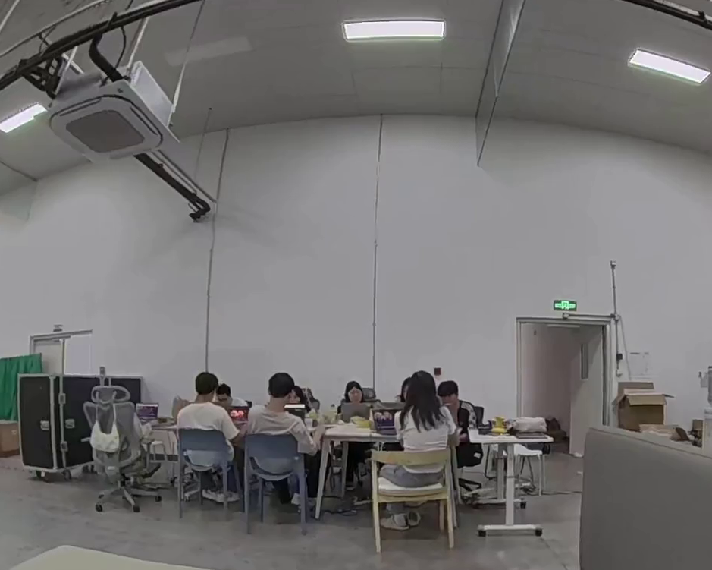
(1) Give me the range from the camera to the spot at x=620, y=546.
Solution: About 762 mm from the camera.
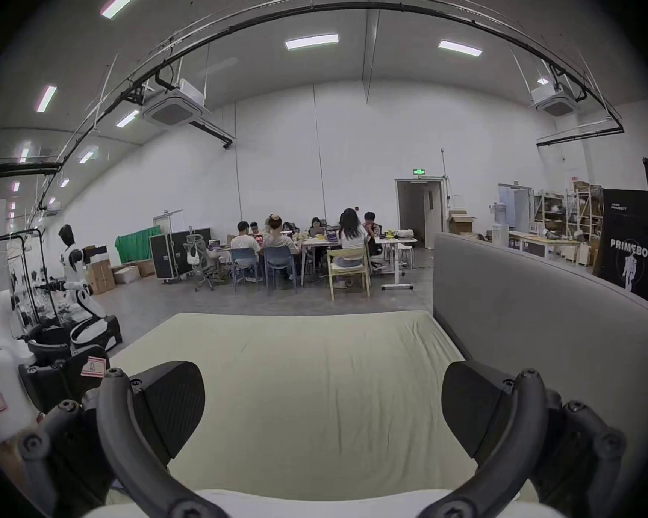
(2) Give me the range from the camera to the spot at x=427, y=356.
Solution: About 830 mm from the camera.
